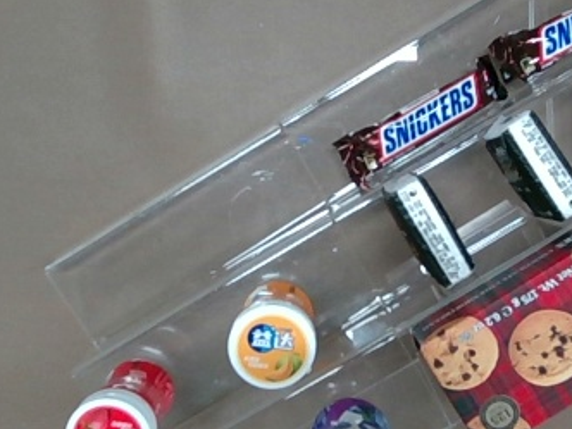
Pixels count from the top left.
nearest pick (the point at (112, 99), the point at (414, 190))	The point at (414, 190).
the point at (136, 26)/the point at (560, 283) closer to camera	The point at (560, 283).
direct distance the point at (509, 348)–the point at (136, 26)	389 mm.
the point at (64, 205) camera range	593 mm.
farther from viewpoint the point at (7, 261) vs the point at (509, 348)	The point at (7, 261).
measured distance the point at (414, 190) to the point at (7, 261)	368 mm.
